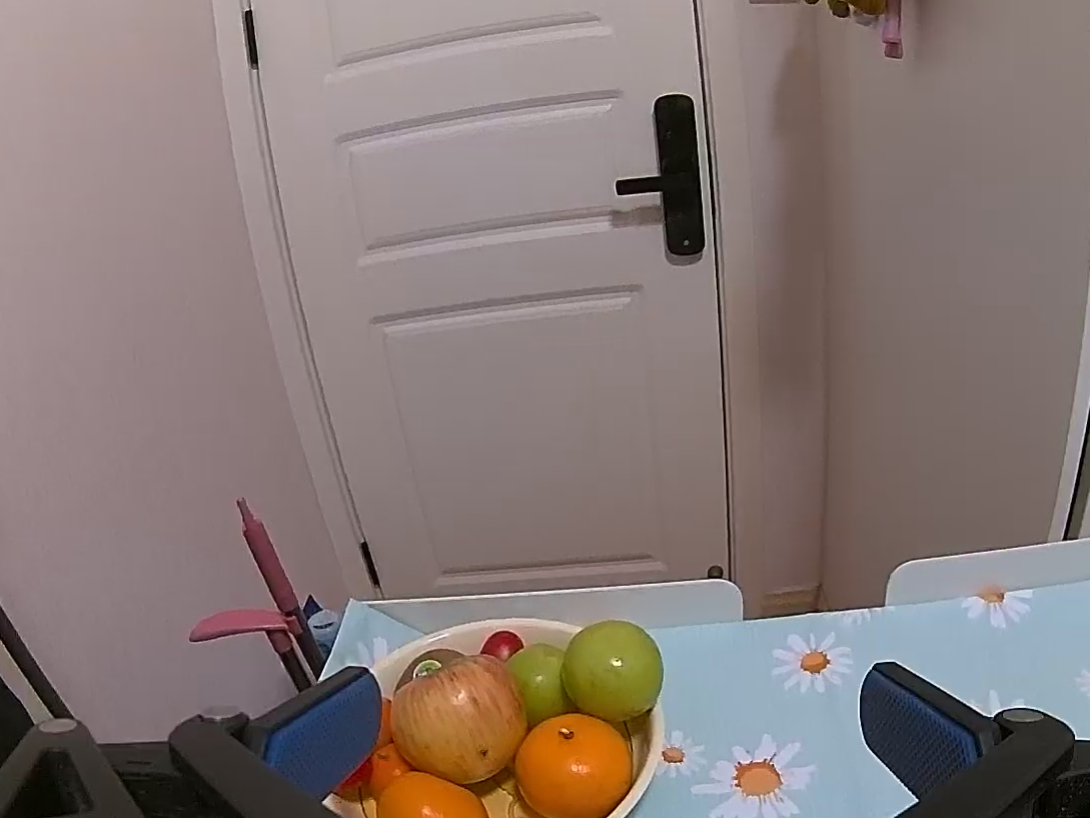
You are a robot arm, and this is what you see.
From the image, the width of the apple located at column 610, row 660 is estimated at 0.05 m.
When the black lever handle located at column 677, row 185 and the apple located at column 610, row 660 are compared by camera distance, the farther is the black lever handle.
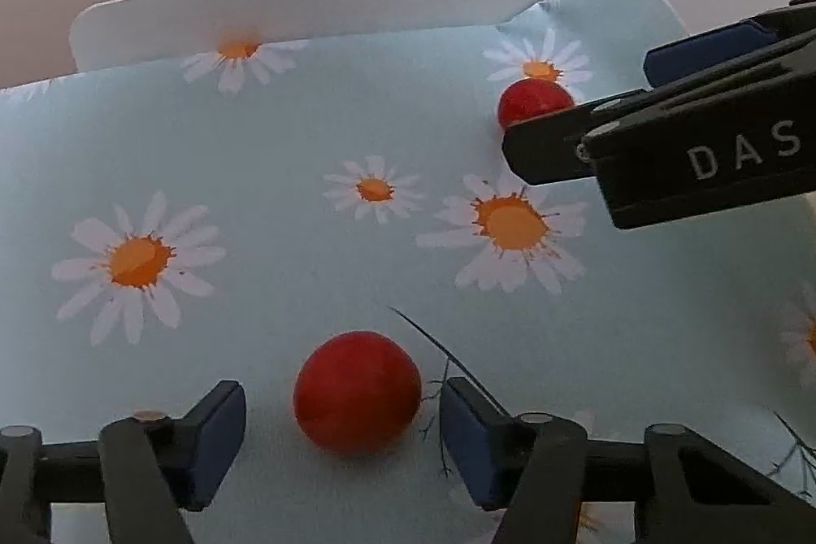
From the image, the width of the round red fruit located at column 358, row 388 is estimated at 0.03 m.
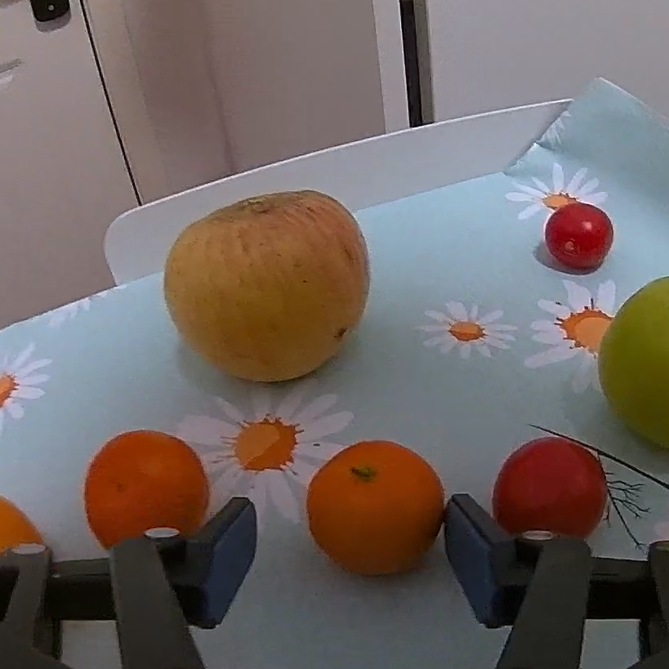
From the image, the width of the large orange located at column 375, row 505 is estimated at 0.04 m.
